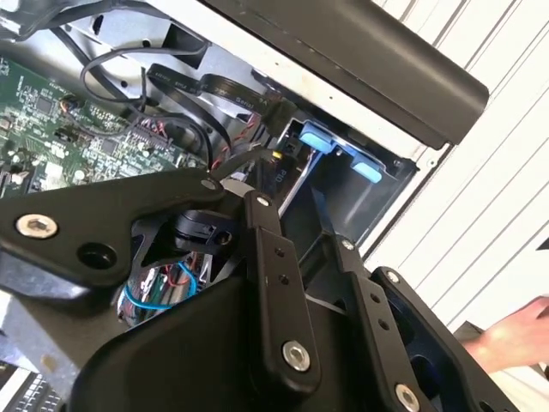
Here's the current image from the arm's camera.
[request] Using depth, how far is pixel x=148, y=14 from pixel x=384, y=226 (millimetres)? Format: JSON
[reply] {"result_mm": 176}
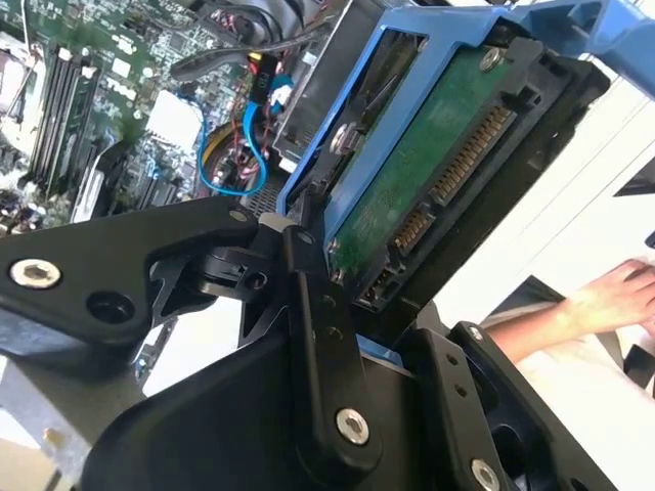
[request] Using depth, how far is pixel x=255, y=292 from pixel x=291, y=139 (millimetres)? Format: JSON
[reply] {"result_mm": 173}
